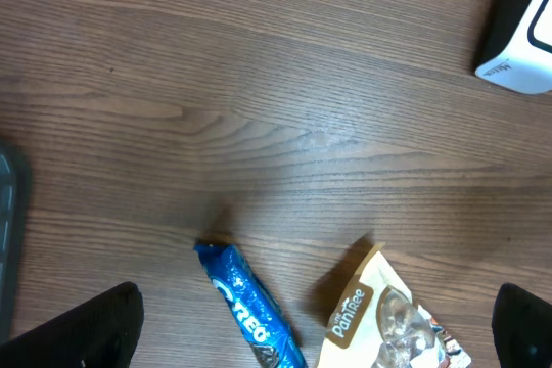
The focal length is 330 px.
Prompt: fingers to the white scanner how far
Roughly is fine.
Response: around 367 millimeters

